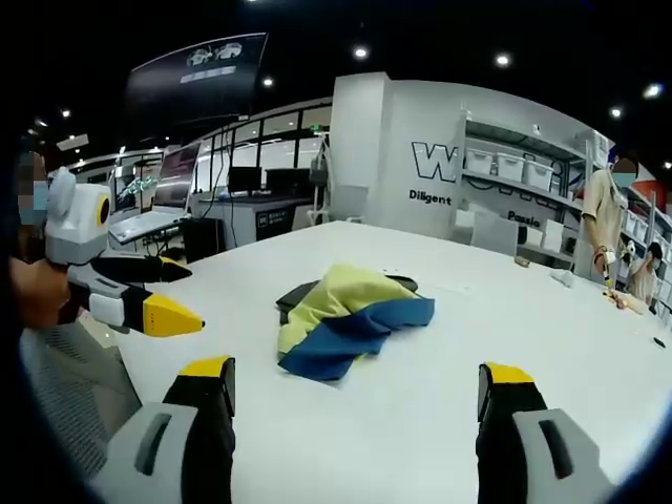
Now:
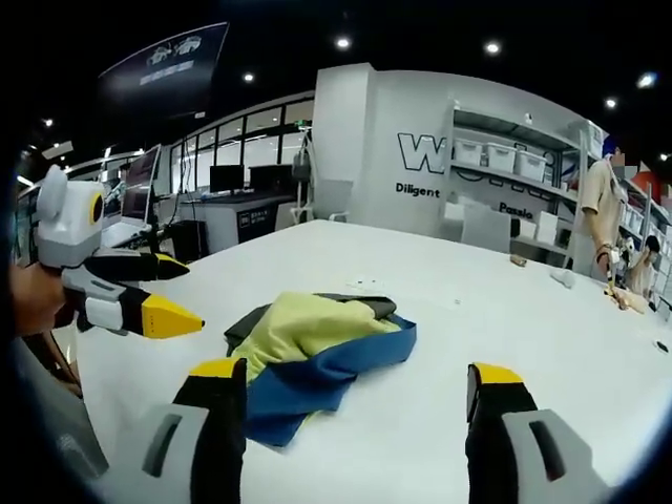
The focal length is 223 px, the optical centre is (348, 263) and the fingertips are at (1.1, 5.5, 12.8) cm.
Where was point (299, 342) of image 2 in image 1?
[345, 303]
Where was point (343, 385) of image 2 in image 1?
[382, 337]
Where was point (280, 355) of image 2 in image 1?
[335, 310]
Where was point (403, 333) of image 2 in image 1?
[424, 301]
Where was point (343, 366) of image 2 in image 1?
[383, 321]
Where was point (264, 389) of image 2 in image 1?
[321, 336]
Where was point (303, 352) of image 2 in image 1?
[349, 310]
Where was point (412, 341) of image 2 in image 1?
[431, 311]
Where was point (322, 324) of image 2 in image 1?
[366, 288]
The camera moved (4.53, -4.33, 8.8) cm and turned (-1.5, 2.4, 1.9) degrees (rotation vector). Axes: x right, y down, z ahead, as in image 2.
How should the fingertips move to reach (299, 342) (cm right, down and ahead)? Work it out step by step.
Match in image 1: (345, 303)
Lens distortion: too large to triangulate
Estimated depth ~ 25.0 cm
Right of the camera ~ -5.8 cm
Down from the camera ~ 9.5 cm
Offset = (right, down, depth) - fingertips = (-5.8, 9.5, 25.0) - (1.1, 5.5, 12.8) = (-6.9, 4.0, 12.2) cm
Between the fingers? no
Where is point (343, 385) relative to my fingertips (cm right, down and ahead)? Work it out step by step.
Match in image 1: (382, 337)
Lens distortion: too large to triangulate
Estimated depth ~ 23.4 cm
Right of the camera ~ -0.5 cm
Down from the camera ~ 14.4 cm
Offset = (right, down, depth) - fingertips = (-0.5, 14.4, 23.4) - (1.1, 5.5, 12.8) = (-1.6, 8.9, 10.6) cm
Between the fingers? no
